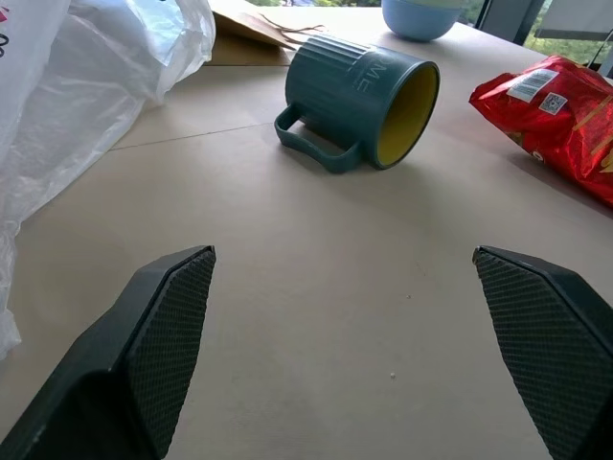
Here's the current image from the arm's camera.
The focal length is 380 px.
The distance between the lens and the surface at (389, 232) is 23.7 cm.
Measured from the camera, the surface at (180, 290) is 7.8 cm away.
Between the surface at (241, 342) and the surface at (187, 317), the one closer to the camera is the surface at (187, 317).
The camera is separated from the surface at (229, 433) by 13.8 cm.
